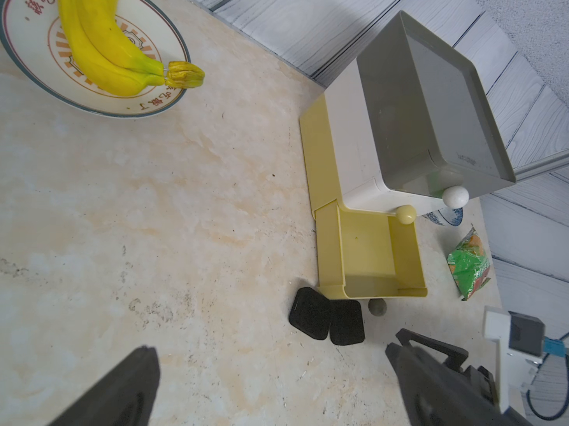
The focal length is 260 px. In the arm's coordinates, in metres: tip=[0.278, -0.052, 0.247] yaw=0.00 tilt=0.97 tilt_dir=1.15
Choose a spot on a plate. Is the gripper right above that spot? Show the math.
Plate: pixel (26, 13)
Spot straight below the gripper: (158, 330)
Offset right in the image ≈ -0.188 m
Offset up in the image ≈ 0.310 m
Image right, in the arm's axes = (cos(yaw), sin(yaw)) = (cos(0.00), sin(0.00)) = (1.000, 0.000)
Image up, in the arm's axes = (-sin(yaw), cos(yaw)) = (0.000, 1.000)
Move = offset right × image right + offset up × image up = -0.188 × (1.000, 0.000) + 0.310 × (0.000, 1.000) = (-0.188, 0.310) m
Target = tip + move = (0.278, -0.052) + (-0.188, 0.310) = (0.090, 0.258) m
Length of the move = √((-0.188)² + 0.310²) = 0.363 m
Lined up (within 0.02 m)? 0.363 ≥ 0.02, so no
